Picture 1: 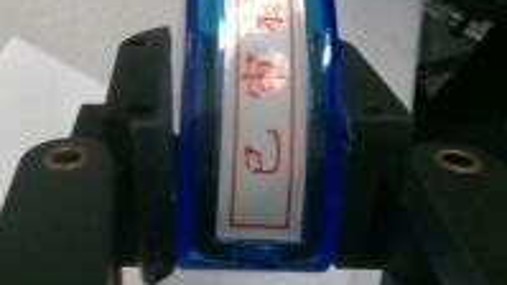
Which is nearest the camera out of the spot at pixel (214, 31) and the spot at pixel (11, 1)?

From the camera's viewpoint, the closer of the spot at pixel (214, 31) and the spot at pixel (11, 1) is the spot at pixel (214, 31).

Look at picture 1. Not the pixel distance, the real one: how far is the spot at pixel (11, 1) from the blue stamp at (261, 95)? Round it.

A straight line from the spot at pixel (11, 1) to the blue stamp at (261, 95) would be 6 inches long.

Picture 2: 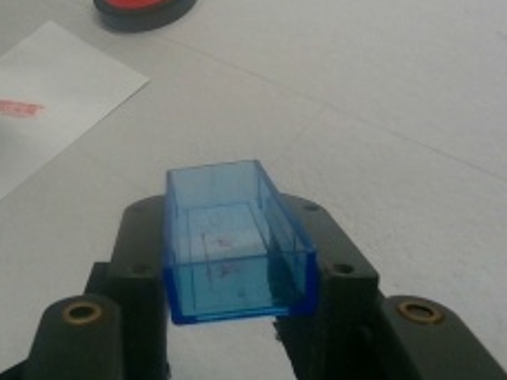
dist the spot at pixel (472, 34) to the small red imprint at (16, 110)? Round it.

The direct distance between the spot at pixel (472, 34) and the small red imprint at (16, 110) works out to 10 inches.

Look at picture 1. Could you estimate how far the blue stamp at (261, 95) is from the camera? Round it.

In camera coordinates, the blue stamp at (261, 95) has a depth of 3 inches.

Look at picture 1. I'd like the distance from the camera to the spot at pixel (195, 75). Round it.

The scene depth at the spot at pixel (195, 75) is 3 inches.

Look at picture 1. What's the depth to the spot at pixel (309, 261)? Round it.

The spot at pixel (309, 261) lies at roughly 3 inches from the camera.

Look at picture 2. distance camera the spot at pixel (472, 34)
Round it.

Measured from the camera, the spot at pixel (472, 34) is 11 inches away.

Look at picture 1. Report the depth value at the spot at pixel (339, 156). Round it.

The spot at pixel (339, 156) has a depth from the camera of 3 inches.

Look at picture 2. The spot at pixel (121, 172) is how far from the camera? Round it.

The distance from the camera to the spot at pixel (121, 172) is 9 inches.

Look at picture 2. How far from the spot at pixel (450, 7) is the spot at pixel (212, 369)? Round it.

Measured in 3D, the distance from the spot at pixel (212, 369) to the spot at pixel (450, 7) is 9 inches.

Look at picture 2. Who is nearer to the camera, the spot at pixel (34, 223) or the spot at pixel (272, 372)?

Of the spot at pixel (34, 223) and the spot at pixel (272, 372), the lower depth value goes to the spot at pixel (272, 372).

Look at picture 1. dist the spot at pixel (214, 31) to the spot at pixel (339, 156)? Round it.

Taking depth into account, the spot at pixel (214, 31) and the spot at pixel (339, 156) are 1 inch apart.

